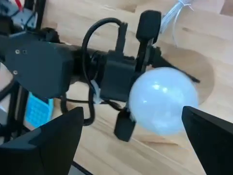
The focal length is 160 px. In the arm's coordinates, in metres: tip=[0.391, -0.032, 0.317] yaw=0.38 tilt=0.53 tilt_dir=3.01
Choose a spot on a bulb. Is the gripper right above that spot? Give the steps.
Bulb: at (163, 101)
Spot straight below the gripper: (186, 82)
Error right in the picture ≈ 0.012 m (as if seen from straight overhead; perspective puts the point's pixel left of the landing spot)
Error up in the picture ≈ 0.005 m (as if seen from straight overhead; perspective puts the point's pixel below the landing spot)
Picture right, in the arm's axes = (cos(yaw), sin(yaw)) = (cos(0.38), sin(0.38)) = (0.929, 0.371)
Picture up, in the arm's axes = (-sin(yaw), cos(yaw)) = (-0.371, 0.929)
Move = error right × picture right + error up × picture up = 0.012 × (0.929, 0.371) + 0.005 × (-0.371, 0.929) = (0.009, 0.009) m
Target = tip + move = (0.391, -0.032) + (0.009, 0.009) = (0.400, -0.023) m
Distance to move = √(0.009² + 0.009²) = 0.013 m
Lined up (within 0.02 m)? 0.013 < 0.02, so yes
